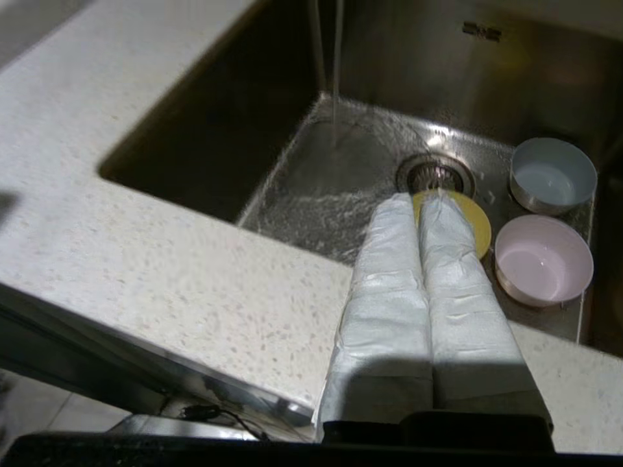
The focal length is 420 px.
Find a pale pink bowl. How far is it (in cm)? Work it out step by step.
Location: (543, 253)
Endpoints: (495, 262), (592, 259)
Span in the image = √((592 - 495)² + (262 - 259)²) = 97 px
Real span ≈ 11.6 cm
Distance = focal length × real span / span in the image = 420 × 11.6 / 97 = 50.2 cm
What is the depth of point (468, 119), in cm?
63.9
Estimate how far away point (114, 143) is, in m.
0.355
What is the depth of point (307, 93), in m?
0.656
